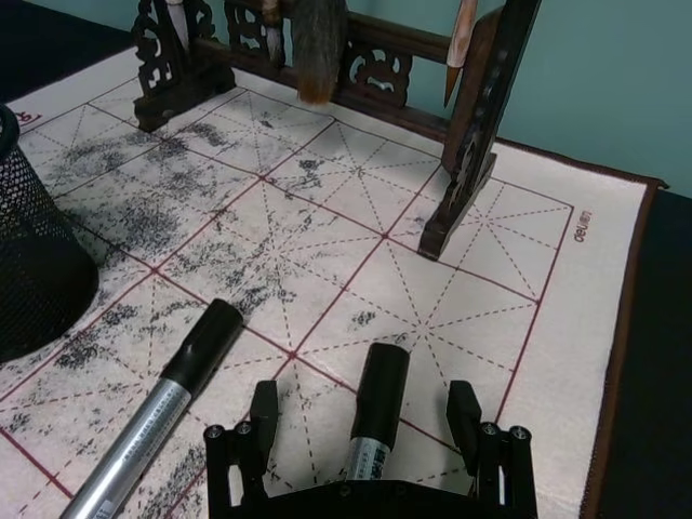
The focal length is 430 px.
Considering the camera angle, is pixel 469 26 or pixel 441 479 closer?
pixel 441 479

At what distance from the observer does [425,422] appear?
0.19 m

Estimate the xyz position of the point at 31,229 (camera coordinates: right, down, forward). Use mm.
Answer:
(-139, -13, 188)

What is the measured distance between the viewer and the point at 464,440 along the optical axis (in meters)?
0.14

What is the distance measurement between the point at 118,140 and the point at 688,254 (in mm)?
407

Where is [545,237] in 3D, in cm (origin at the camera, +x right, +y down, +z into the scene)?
(13.0, -1.4, 27.2)

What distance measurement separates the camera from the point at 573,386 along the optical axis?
0.21m

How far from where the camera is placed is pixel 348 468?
0.17 meters

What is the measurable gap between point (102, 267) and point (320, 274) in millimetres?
128

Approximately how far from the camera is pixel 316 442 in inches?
7.34

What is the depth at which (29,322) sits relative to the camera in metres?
0.20

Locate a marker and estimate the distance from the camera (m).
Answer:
[381, 390], 0.183 m

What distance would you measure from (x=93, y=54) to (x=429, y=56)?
0.37 metres

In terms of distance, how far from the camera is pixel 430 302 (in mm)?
237

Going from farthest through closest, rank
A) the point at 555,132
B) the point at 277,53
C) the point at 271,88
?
the point at 271,88 → the point at 555,132 → the point at 277,53

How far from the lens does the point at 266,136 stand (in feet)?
1.11

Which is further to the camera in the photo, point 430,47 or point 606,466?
point 430,47

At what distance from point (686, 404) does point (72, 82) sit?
0.51 metres
